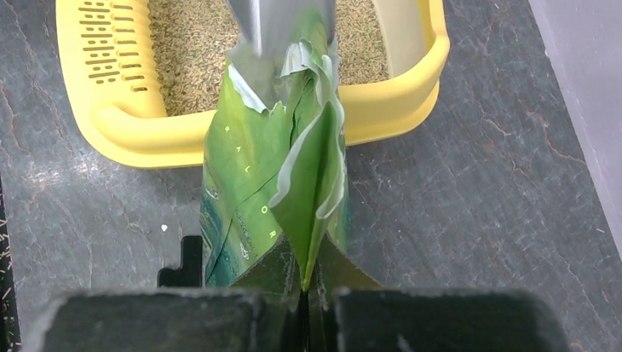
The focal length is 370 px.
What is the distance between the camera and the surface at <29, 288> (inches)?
approximately 14.4 in

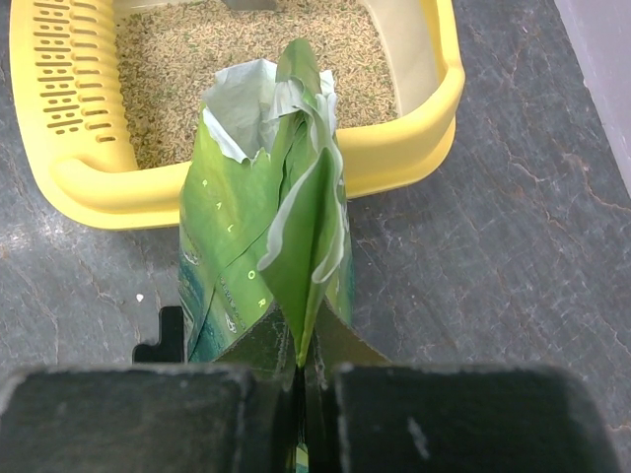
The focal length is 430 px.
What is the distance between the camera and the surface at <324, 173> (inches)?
approximately 4.4 in

